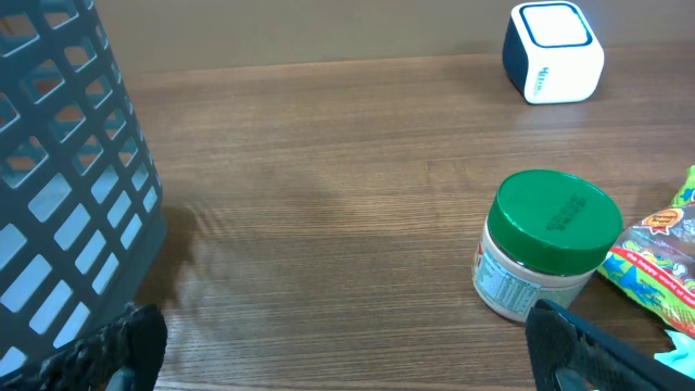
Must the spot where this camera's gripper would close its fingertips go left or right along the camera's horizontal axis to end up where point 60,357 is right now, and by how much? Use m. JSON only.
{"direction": "left", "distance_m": 0.055}

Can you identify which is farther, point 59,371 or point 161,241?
point 161,241

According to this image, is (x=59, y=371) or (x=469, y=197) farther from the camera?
(x=469, y=197)

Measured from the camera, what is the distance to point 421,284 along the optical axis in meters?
0.267

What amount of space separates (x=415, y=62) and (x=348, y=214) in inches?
13.58

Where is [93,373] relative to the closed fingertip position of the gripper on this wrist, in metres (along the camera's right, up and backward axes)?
(-0.049, -0.001, 0.026)

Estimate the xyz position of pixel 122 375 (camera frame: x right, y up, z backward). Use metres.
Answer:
(-0.051, -0.040, -0.078)

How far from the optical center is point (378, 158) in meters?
0.386

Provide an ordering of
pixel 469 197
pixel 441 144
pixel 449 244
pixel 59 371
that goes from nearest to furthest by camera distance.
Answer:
pixel 59 371, pixel 449 244, pixel 469 197, pixel 441 144

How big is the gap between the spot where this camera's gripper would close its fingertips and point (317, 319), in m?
0.166

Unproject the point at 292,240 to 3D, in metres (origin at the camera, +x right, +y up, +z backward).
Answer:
(-0.049, -0.038, -0.307)

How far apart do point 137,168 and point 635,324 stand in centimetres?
36.6

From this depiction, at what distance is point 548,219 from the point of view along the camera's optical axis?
19.6 centimetres

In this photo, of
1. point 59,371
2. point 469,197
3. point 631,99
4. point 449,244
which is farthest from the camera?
point 631,99

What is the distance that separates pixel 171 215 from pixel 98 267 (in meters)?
0.128

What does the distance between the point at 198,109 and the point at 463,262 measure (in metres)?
0.412

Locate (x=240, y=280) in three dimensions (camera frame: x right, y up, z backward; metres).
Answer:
(-0.086, -0.067, -0.280)

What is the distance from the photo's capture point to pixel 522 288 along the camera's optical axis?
0.210m

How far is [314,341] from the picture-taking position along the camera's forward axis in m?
0.240

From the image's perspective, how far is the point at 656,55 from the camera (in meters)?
0.522

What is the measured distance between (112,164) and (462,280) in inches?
10.18

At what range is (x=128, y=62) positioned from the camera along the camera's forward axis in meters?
0.593

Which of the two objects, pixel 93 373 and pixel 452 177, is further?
pixel 452 177

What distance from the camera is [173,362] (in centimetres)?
23.5

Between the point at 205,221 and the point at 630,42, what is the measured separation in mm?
685

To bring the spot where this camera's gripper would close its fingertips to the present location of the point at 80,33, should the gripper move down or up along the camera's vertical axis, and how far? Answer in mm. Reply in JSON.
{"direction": "up", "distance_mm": 130}

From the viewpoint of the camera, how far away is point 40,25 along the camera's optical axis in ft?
0.581
